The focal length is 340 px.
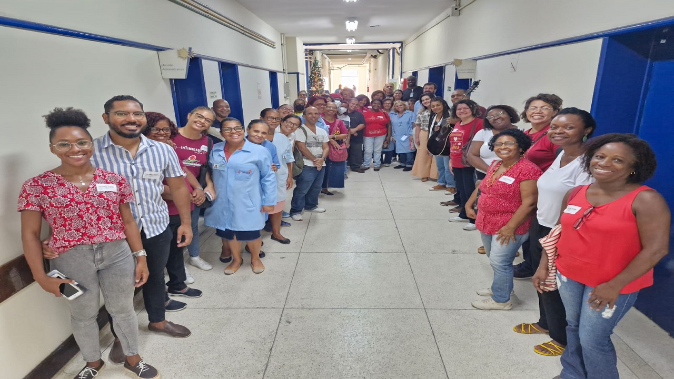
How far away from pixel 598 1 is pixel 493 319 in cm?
271

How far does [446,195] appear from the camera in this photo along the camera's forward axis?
5.23 m

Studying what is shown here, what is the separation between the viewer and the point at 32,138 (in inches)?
77.6

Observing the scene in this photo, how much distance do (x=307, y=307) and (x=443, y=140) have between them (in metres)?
3.06

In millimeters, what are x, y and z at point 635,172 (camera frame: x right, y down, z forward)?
(1291, -72, 1455)

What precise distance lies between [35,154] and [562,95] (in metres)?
4.16

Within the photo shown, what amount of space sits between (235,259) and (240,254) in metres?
0.06

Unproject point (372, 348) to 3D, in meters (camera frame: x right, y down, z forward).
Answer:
(0.23, 1.04, 2.21)

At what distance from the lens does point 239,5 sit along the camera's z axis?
20.9 ft

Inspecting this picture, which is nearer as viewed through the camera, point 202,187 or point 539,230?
point 539,230

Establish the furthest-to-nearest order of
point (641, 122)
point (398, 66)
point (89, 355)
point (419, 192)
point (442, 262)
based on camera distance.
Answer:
1. point (398, 66)
2. point (419, 192)
3. point (442, 262)
4. point (641, 122)
5. point (89, 355)

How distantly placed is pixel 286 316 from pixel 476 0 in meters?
5.84

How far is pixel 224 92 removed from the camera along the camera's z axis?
17.8 feet

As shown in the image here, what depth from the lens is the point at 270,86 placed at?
8883mm

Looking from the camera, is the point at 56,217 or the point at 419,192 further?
the point at 419,192

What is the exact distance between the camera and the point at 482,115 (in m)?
4.14

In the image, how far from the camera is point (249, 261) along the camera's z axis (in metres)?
3.37

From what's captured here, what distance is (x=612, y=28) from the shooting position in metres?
2.59

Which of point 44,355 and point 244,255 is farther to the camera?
point 244,255

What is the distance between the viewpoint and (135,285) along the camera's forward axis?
1.94 m

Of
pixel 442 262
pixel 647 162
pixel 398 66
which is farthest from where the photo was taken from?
pixel 398 66

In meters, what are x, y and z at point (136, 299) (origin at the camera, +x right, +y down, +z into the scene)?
(-1.67, 0.92, 2.81)

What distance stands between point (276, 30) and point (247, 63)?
3444 mm
